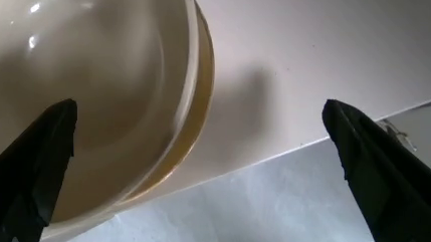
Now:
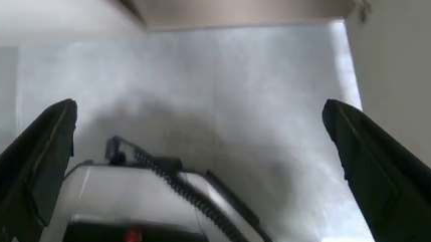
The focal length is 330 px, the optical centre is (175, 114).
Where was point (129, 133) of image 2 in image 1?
out of view
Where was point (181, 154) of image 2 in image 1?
out of view
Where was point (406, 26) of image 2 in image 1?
out of view
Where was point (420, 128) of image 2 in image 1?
out of view
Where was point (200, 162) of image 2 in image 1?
out of view
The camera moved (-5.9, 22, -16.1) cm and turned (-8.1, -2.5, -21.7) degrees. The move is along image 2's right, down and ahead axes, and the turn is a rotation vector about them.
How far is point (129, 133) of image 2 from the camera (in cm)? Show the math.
Same point in image 1: out of view, so can't triangulate
Depth: about 84.1 cm
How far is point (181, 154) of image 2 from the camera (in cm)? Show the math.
Same point in image 1: out of view, so can't triangulate
Depth: about 79.9 cm
